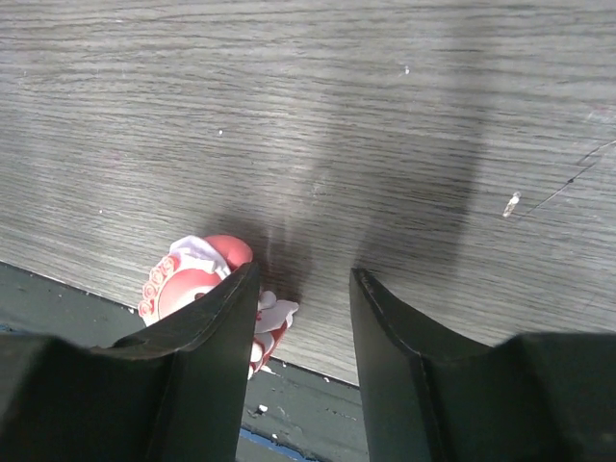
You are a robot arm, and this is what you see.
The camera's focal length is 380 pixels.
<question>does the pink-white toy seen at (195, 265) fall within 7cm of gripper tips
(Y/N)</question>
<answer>Y</answer>
